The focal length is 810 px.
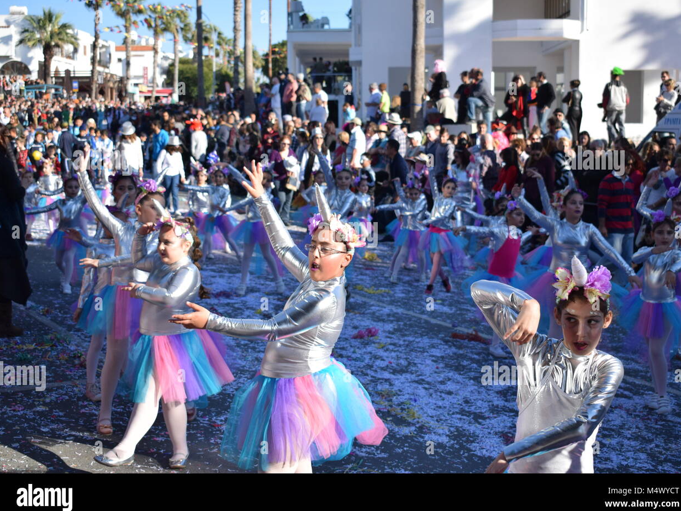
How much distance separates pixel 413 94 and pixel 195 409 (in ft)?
47.5

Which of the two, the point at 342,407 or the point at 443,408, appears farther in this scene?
the point at 443,408

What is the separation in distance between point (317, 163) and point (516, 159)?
5048 millimetres

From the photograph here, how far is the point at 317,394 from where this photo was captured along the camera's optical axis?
13.9 ft

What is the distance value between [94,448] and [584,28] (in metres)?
21.7

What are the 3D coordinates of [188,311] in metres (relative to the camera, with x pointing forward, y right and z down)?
(5.65, -1.06, 0.39)

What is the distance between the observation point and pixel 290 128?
18382mm

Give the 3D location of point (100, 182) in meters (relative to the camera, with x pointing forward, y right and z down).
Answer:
(15.38, -4.55, -1.38)

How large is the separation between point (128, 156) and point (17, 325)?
8.28 meters

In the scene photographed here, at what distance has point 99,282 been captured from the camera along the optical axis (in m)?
6.24

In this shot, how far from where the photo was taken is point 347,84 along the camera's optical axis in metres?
21.9

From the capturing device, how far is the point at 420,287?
11168 millimetres

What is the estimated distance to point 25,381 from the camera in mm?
6731

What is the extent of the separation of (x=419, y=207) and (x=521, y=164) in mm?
3093

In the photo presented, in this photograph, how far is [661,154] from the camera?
11090 millimetres

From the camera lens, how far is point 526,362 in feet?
12.2

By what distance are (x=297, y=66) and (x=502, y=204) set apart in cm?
3105

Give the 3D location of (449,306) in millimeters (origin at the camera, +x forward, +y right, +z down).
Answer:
(10103, 1366, 635)

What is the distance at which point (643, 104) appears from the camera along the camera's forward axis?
24.6 meters

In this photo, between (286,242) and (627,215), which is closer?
(286,242)

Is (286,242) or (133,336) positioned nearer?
(286,242)
